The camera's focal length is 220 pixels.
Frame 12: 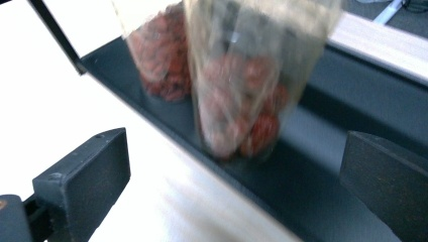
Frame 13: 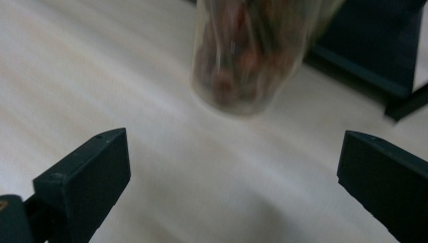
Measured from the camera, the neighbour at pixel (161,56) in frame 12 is 16 centimeters away.
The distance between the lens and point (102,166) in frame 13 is 7 centimeters.
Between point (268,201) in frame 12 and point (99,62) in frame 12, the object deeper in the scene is point (99,62) in frame 12.
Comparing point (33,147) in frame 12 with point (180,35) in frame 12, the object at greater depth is point (33,147) in frame 12.
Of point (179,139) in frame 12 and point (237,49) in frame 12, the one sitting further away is point (179,139) in frame 12.
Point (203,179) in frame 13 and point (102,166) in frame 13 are 6 centimeters apart.
